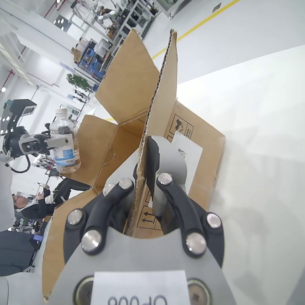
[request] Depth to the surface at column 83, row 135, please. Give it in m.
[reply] The estimated depth of the surface at column 83, row 135 from the camera is 0.407 m.
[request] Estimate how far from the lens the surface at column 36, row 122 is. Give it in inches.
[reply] Along the camera's viewing axis, the surface at column 36, row 122 is 184.7 in out.
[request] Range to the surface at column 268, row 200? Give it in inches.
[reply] The surface at column 268, row 200 is at a depth of 8.9 in.
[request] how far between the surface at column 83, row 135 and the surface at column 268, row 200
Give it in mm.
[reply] The surface at column 83, row 135 and the surface at column 268, row 200 sit about 459 mm from each other.
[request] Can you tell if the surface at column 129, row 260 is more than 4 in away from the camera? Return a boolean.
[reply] false
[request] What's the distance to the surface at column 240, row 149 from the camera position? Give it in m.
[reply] In this image, the depth of the surface at column 240, row 149 is roughly 0.295 m.
